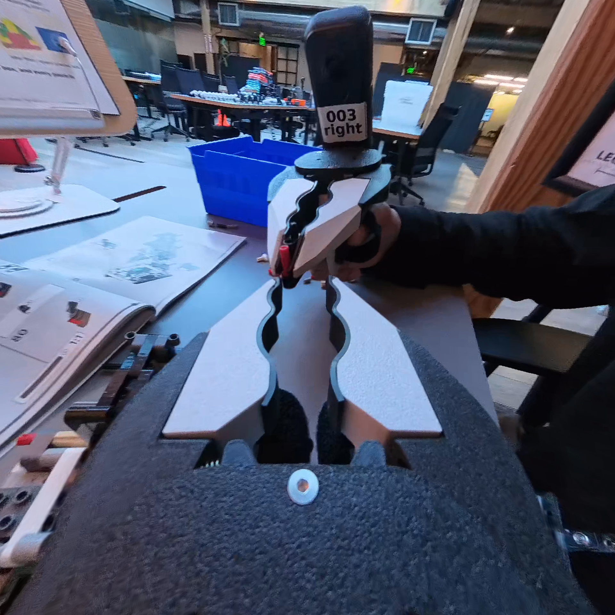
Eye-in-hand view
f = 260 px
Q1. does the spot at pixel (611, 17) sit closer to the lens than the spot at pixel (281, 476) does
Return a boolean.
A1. False

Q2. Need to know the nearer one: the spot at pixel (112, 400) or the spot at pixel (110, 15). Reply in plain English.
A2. The spot at pixel (112, 400), it seems.

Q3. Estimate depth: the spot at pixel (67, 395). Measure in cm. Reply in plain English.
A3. The camera is 18.3 centimeters from the spot at pixel (67, 395).

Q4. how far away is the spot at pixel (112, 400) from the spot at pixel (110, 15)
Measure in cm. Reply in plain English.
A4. The distance is about 798.3 centimeters.

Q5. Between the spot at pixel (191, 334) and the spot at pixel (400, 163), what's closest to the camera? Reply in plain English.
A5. The spot at pixel (191, 334) is closer to the camera.

